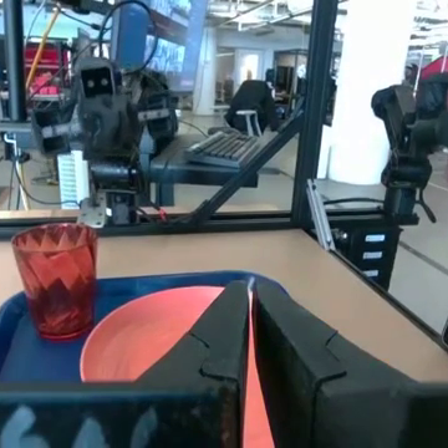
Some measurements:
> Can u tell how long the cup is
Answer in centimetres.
about 14.6 centimeters
